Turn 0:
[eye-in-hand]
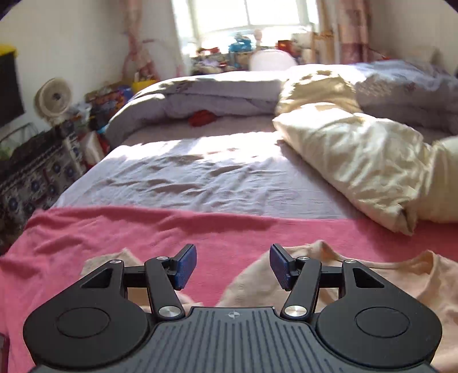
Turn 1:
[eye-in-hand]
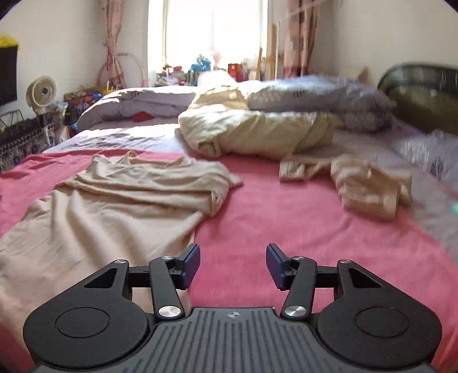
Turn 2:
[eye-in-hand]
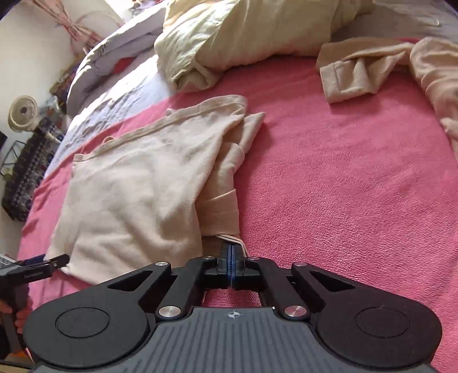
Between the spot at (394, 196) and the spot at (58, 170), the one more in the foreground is the spot at (394, 196).
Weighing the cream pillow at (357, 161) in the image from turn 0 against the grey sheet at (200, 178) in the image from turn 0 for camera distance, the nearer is the cream pillow.
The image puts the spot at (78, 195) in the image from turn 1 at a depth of 33 centimeters.
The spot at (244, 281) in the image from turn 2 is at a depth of 9 centimeters.
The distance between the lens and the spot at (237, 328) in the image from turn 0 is 5 centimeters.
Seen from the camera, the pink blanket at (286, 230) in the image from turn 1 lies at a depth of 29 centimeters.
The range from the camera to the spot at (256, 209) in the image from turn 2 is 18 centimeters.
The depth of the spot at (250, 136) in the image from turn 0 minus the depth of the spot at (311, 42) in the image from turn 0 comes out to -99 centimeters.
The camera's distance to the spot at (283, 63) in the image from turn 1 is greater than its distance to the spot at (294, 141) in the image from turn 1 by 140 centimeters.
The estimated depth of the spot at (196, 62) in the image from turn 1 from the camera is 263 centimeters.
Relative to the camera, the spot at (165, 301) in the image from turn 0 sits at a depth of 6 centimeters.
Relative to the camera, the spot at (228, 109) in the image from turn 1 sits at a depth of 85 centimeters.
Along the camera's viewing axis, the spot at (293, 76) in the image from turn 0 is 64 centimeters out.
